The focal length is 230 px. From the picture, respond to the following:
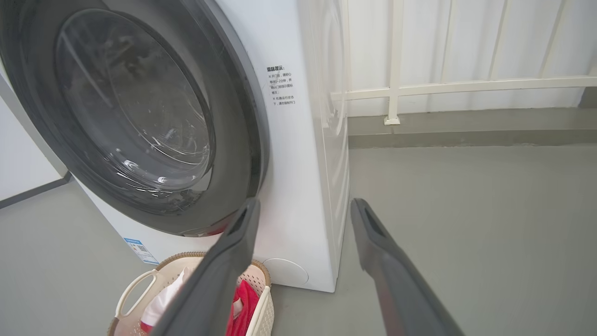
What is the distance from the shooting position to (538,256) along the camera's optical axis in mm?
550

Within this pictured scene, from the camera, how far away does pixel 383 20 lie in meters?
1.043

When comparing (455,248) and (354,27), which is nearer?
(455,248)

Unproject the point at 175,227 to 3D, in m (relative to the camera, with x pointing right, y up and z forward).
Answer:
(-0.260, -0.088, 0.487)

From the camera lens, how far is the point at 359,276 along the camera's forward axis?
0.598 metres

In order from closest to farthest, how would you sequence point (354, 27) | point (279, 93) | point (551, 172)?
1. point (279, 93)
2. point (551, 172)
3. point (354, 27)

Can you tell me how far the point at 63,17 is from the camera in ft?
1.024

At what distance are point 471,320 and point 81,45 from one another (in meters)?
0.885

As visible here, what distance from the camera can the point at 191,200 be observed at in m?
0.438

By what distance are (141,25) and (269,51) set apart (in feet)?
0.572

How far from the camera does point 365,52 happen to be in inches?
44.67

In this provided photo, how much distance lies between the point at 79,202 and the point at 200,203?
1.314m

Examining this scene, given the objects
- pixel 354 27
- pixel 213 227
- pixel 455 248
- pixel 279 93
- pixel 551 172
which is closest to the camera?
pixel 279 93

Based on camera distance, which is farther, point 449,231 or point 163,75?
point 449,231

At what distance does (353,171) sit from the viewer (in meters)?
1.034

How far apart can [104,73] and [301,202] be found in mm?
411

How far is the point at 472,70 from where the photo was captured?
1.044 metres

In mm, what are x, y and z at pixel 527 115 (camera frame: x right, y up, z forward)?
(1113, 345, 1059)

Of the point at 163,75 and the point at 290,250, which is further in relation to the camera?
the point at 290,250

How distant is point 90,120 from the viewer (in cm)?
45.1

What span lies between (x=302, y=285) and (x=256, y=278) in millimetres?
118

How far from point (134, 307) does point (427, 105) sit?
150.6 cm

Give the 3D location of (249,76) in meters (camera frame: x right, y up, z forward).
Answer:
(-0.059, 0.136, 0.283)
